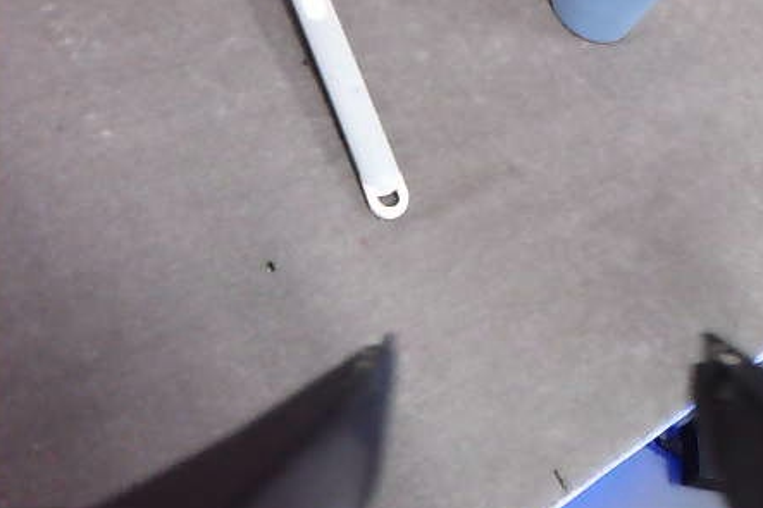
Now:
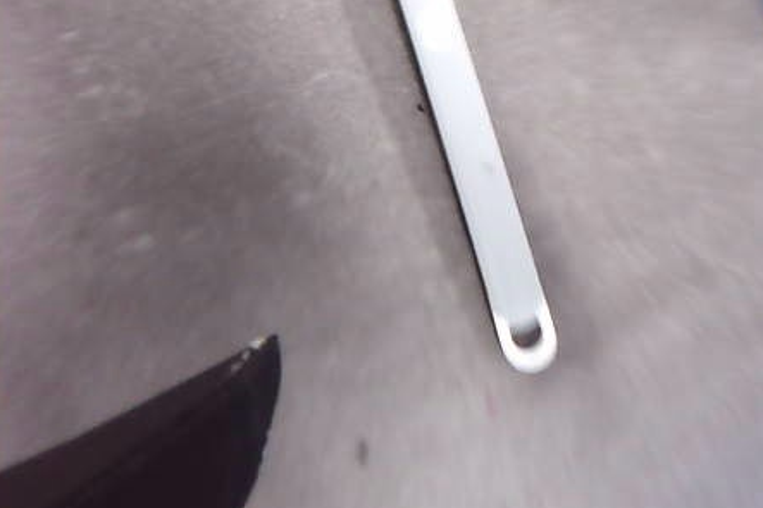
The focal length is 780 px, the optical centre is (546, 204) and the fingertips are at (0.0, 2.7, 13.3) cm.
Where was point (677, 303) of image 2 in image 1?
[496, 188]
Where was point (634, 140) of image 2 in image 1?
[463, 89]
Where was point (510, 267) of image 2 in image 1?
[375, 154]
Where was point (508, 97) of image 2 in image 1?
[370, 59]
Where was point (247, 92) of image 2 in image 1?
[178, 47]
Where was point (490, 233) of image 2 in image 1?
[359, 133]
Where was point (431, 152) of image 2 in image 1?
[314, 89]
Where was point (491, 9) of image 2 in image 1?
[355, 6]
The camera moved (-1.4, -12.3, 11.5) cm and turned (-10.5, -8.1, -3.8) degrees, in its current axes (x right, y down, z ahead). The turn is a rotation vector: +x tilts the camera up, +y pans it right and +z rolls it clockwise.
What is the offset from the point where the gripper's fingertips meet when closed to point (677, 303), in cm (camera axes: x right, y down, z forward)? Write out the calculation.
Match in image 1: (496, 188)
Lens distortion: small
Without the rotation = (496, 188) rotated by (10.5, 8.1, 3.8) degrees = (613, 43)
Parallax in y = 43 - 303 = -260 px
Pixels from centre = 43 - 204 = -161 px
Depth = (focal length × move down - pixels from centre × move ahead) / parallax = (780 × (-12.3) - (-161) × 11.5) / (-260) = (-9594 - (-1851.5)) / (-260) = -7742.5 / (-260) = 29.8 cm
Right of the camera = (x - centre x) × depth / focal length = (677 - 546) × 29.8 / 780 = 5.0 cm
Down from the camera = (y - centre y) × depth / focal length = (303 - 204) × 29.8 / 780 = 3.8 cm
From the fingertips = (right, down, depth) - fingertips = (5.0, 3.8, 29.8) - (0.0, 2.7, 13.3) = (5.0, 1.1, 16.5) cm
If I closed now, would that point be between the fingertips? no
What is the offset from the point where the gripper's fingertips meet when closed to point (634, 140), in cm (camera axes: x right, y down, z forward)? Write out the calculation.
Match in image 1: (463, 89)
Lens distortion: small
Without the rotation = (463, 89) rotated by (10.5, 8.1, 3.8) degrees = (586, -64)
Parallax in y = -64 - 140 = -204 px
Pixels from centre = -64 - 204 = -268 px
Depth = (focal length × move down - pixels from centre × move ahead) / parallax = (780 × (-12.3) - (-268) × 11.5) / (-204) = (-9594 - (-3082)) / (-204) = -6512 / (-204) = 31.9 cm
Right of the camera = (x - centre x) × depth / focal length = (634 - 546) × 31.9 / 780 = 3.6 cm
Down from the camera = (y - centre y) × depth / focal length = (140 - 204) × 31.9 / 780 = -2.6 cm
From the fingertips = (right, down, depth) - fingertips = (3.6, -2.6, 31.9) - (0.0, 2.7, 13.3) = (3.6, -5.3, 18.6) cm
If I closed now, would that point be between the fingertips? no
